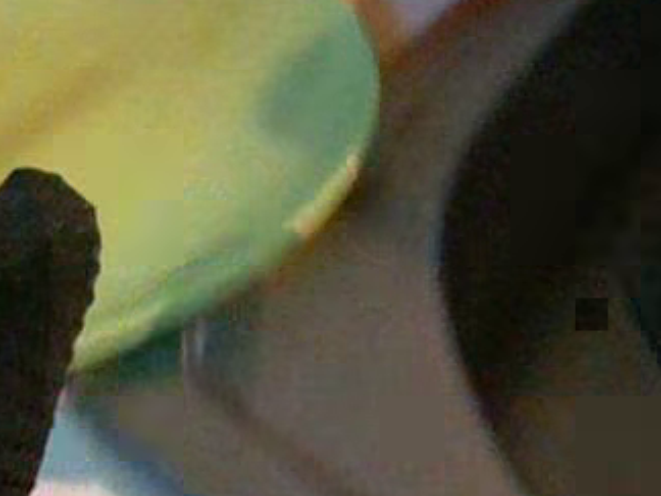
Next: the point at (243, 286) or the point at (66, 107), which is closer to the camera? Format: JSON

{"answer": "point at (243, 286)"}

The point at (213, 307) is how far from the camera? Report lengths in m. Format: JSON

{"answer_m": 0.210}

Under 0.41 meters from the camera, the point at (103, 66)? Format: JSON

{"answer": true}

